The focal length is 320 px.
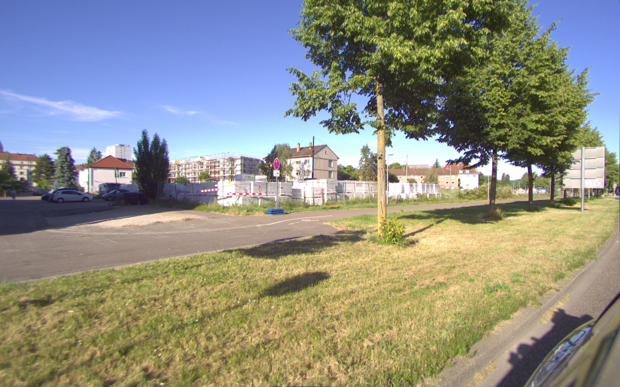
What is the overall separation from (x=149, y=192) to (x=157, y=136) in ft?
15.9

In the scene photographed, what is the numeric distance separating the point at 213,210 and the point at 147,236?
7967 mm

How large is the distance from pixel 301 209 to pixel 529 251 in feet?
43.7

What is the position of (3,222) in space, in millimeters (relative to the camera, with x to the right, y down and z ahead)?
(-14795, 1551, 15682)

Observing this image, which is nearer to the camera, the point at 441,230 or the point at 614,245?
the point at 614,245

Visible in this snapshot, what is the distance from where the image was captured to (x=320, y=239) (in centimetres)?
838

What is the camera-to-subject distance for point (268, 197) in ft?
66.4

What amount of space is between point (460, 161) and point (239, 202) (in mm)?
12697

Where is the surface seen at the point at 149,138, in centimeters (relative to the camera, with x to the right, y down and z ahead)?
(-1401, -443, 2874)

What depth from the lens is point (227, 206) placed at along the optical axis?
18.7 meters

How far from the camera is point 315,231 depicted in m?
10.9

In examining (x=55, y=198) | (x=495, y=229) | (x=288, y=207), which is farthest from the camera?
(x=55, y=198)

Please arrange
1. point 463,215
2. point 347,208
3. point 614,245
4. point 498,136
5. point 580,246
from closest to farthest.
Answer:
point 580,246, point 614,245, point 498,136, point 463,215, point 347,208

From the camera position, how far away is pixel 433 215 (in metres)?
17.0

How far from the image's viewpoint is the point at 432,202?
32.4 meters

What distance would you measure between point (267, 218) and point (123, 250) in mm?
8019

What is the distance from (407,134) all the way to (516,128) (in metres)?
9.33

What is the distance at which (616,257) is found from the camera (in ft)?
24.6

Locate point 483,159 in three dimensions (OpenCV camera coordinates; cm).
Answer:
(966, -158, 1740)

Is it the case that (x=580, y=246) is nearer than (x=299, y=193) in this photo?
Yes

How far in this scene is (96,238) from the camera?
10159mm

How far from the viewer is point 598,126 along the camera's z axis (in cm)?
3523
